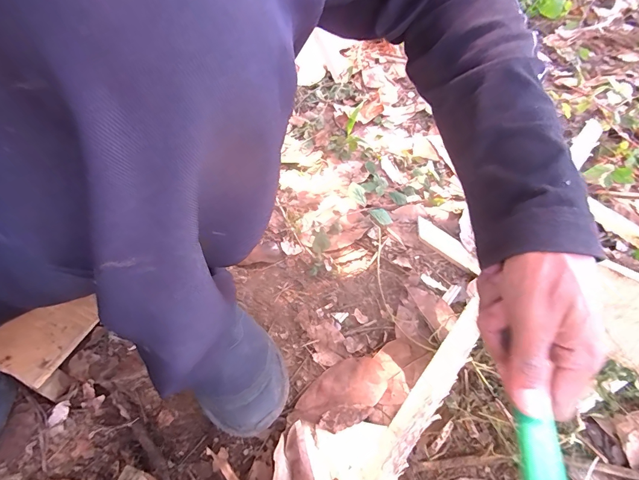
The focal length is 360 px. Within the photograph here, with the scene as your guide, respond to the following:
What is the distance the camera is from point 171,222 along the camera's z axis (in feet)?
0.436

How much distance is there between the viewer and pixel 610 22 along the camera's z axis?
3.548 feet

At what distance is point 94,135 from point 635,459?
541 millimetres

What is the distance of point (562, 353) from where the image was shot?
22.3 cm

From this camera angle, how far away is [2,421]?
15.86 inches

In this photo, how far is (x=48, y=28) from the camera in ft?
0.267

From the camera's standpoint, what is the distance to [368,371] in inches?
17.51

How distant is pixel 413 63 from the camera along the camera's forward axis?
1.081 ft

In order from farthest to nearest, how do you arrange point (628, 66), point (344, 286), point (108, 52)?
point (628, 66) → point (344, 286) → point (108, 52)

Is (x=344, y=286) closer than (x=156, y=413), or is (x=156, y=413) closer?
(x=156, y=413)

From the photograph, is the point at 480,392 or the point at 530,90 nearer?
the point at 530,90

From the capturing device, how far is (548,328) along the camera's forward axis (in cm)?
21.4

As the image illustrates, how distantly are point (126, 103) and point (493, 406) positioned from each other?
468mm

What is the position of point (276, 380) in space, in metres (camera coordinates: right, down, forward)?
(-0.048, 0.157, 0.406)

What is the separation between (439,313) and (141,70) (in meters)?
0.460

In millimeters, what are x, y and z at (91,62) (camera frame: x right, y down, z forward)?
(-55, -43, 88)

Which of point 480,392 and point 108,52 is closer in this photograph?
point 108,52

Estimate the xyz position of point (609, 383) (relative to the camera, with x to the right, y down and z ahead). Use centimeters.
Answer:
(33.9, 16.7, 42.5)

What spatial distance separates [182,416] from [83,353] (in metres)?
0.148

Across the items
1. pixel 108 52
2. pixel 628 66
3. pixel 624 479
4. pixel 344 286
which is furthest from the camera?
pixel 628 66

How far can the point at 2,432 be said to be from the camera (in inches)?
15.76

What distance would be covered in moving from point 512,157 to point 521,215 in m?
0.043

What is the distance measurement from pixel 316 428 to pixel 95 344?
29.7 cm
